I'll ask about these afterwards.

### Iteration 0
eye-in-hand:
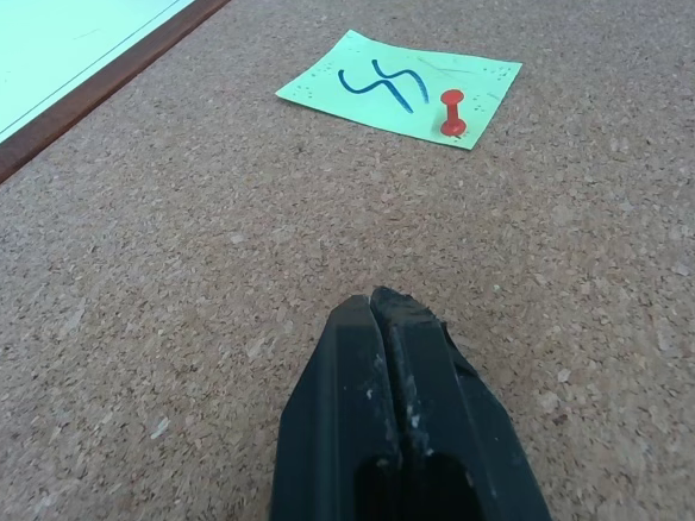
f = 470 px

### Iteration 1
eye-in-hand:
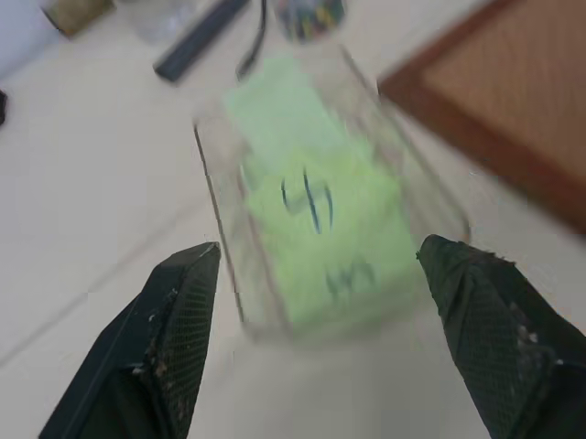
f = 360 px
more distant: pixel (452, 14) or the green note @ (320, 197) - Pixel (452, 14)
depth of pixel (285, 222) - 8.5 in
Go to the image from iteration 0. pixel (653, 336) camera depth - 3.8 in
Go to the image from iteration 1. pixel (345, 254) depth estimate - 7.8 in
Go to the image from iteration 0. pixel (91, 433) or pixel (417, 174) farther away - Pixel (417, 174)
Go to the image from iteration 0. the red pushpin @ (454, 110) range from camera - 5.7 in
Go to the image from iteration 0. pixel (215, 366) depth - 4.0 in
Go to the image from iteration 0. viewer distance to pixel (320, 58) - 7.6 in
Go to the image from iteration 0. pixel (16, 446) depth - 3.7 in
